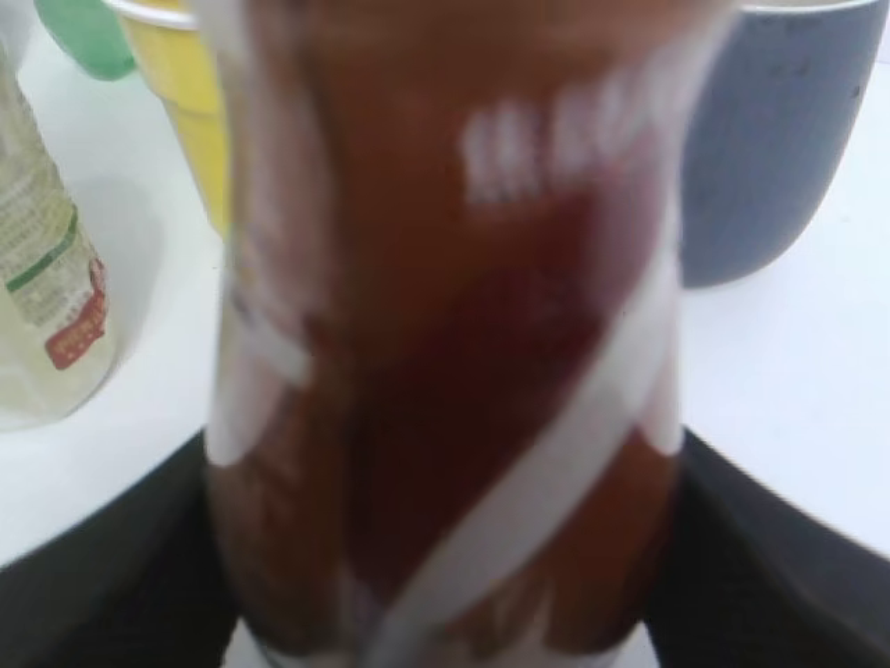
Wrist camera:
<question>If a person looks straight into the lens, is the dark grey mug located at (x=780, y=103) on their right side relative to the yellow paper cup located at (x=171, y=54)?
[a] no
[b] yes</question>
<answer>[a] no</answer>
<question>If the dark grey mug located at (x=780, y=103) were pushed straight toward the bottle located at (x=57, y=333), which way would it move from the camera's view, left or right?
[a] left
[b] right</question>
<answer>[a] left</answer>
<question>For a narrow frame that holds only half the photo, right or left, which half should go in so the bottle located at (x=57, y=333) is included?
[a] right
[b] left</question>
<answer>[b] left</answer>
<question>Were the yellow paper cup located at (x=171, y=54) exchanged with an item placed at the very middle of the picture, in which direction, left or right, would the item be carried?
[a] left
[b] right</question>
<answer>[a] left</answer>
